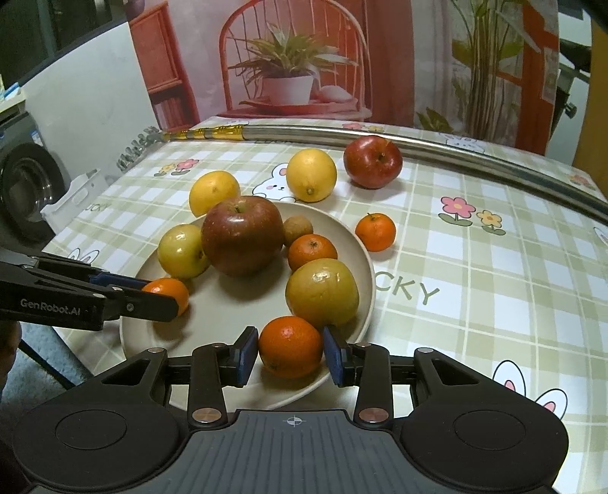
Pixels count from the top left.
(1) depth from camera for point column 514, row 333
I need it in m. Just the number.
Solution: 0.165
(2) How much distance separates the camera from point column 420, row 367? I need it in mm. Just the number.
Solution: 78
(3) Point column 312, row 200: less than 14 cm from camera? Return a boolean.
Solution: False
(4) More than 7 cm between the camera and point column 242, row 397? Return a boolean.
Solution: True
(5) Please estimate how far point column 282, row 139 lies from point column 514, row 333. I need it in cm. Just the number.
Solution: 41.5
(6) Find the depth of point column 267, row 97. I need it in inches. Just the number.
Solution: 27.3
